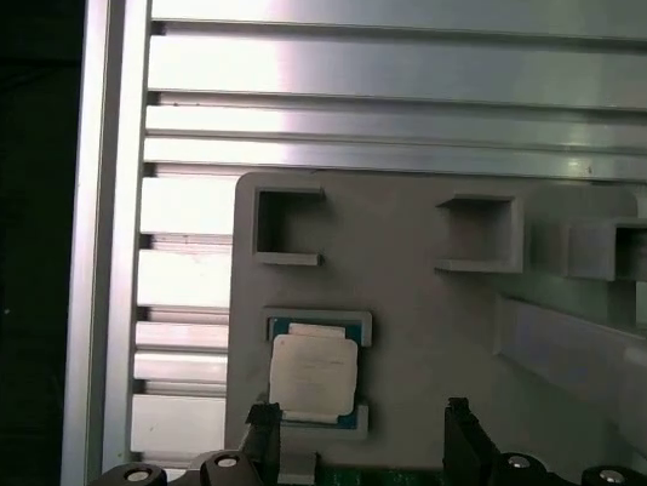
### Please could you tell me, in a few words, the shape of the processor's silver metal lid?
Roughly square with rounded corners

### Compare the depth of the point at [161, 404] and the point at [1, 304]. Which is farther? Reply in plain English.
The more distant is the point at [1, 304].

### Which has the lower depth value, the point at [474, 19] or the point at [264, 432]? Reply in plain English.
Going with the point at [264, 432].

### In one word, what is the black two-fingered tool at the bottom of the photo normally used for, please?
Gripping

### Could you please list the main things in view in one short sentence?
A computer processor, a grey fixture with raised holders, a ridged metal surface and two black gripper fingers are in view.

### How far does the camera sit from the cpu at [313, 377]? Reply in plain English.
The camera is 242 millimetres from the cpu at [313, 377].

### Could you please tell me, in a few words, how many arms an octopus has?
Eight arms

### What distance is the point at [510, 250] from the camera at? Reply in plain English.
Depth: 218 millimetres.

